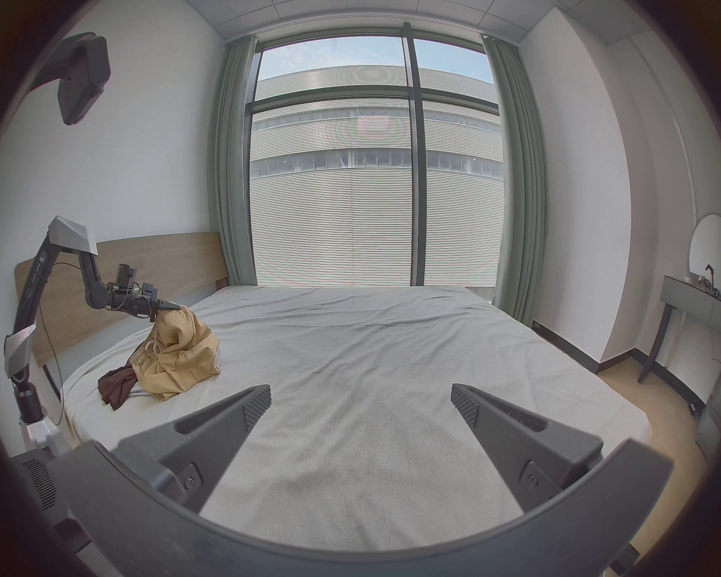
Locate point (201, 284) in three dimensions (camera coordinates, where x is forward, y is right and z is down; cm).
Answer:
(118.9, -116.3, -3.7)

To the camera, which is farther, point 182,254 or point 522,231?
point 522,231

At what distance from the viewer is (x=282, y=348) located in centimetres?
65.8

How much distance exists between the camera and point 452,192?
1.34 m

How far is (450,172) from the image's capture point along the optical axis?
130.7cm

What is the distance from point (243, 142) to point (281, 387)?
1877 mm

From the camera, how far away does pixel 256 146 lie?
1.35m

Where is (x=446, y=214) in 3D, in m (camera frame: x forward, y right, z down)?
(1.385, 0.671, -0.581)

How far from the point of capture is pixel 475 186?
1317 mm

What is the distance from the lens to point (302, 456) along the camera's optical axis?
0.29 meters

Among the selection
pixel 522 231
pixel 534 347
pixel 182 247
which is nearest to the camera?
pixel 534 347

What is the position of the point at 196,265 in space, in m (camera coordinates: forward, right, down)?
(1.150, -1.189, -0.172)

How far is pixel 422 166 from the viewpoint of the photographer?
1.27m

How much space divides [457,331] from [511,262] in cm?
103.4

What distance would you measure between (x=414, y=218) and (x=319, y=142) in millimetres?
1004

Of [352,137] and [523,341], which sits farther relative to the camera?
[352,137]

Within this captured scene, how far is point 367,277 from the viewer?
1617 mm

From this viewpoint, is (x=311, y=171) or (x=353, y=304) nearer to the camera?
(x=353, y=304)

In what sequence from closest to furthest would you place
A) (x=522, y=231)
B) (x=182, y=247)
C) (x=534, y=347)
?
(x=534, y=347), (x=182, y=247), (x=522, y=231)

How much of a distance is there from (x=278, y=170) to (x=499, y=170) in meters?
1.86

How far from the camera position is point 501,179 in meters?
1.28

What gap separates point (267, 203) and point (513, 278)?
2.12 meters

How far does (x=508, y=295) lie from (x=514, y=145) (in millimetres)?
1219
